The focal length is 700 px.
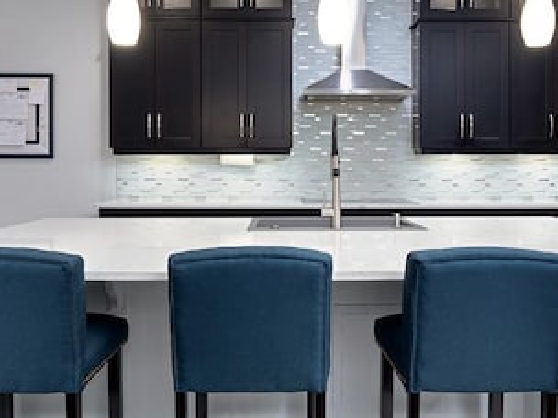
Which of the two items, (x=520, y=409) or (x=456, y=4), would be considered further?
(x=456, y=4)

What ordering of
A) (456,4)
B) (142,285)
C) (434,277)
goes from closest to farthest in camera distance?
(434,277) → (142,285) → (456,4)

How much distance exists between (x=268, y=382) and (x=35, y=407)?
103cm

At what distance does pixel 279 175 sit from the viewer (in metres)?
5.48

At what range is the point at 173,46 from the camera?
16.6 ft

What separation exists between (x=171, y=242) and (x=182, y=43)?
2.92m

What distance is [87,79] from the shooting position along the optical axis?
5385 mm

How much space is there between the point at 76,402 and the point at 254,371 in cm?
48

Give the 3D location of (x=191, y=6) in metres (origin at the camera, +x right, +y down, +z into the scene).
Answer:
(-0.63, -1.47, 5.04)

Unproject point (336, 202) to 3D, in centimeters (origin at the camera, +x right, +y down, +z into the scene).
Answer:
(25, -3, 299)

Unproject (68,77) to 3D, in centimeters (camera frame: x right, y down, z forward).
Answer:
(-160, -101, 539)

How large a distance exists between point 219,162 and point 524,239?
330cm

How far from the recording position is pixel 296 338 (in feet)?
5.92

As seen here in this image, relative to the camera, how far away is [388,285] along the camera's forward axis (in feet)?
7.94

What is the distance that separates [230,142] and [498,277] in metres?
3.54

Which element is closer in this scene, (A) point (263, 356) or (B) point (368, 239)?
(A) point (263, 356)

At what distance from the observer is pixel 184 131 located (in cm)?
512

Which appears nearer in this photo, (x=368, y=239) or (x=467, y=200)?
(x=368, y=239)

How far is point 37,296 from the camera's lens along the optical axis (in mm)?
1787

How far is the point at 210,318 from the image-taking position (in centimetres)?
179

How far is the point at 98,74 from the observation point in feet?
17.7

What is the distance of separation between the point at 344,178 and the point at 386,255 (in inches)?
133

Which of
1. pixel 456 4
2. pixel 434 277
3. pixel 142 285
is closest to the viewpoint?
pixel 434 277
